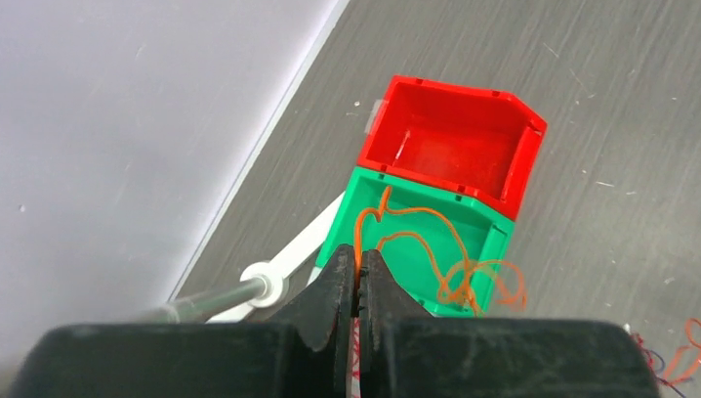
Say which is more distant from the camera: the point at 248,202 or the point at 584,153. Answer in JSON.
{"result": "point at 248,202"}
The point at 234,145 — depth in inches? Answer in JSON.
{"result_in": 24.6}
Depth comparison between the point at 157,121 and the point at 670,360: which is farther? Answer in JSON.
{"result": "point at 157,121"}
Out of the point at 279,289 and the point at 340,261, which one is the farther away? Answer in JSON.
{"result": "point at 279,289"}
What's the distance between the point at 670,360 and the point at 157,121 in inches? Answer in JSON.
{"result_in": 23.7}
